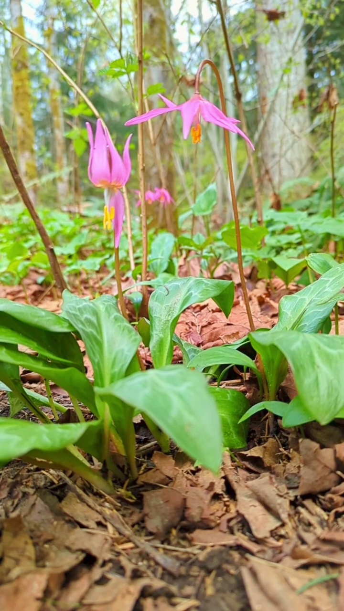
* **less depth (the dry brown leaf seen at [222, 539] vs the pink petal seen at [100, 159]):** the dry brown leaf
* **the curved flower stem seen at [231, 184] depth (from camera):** 10.5 inches
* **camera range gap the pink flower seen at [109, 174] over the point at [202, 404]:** 3.9 inches
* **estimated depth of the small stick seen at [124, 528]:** 8.4 inches
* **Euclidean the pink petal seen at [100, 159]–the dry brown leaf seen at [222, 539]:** 7.6 inches
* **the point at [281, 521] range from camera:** 8.4 inches
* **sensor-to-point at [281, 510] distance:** 8.5 inches
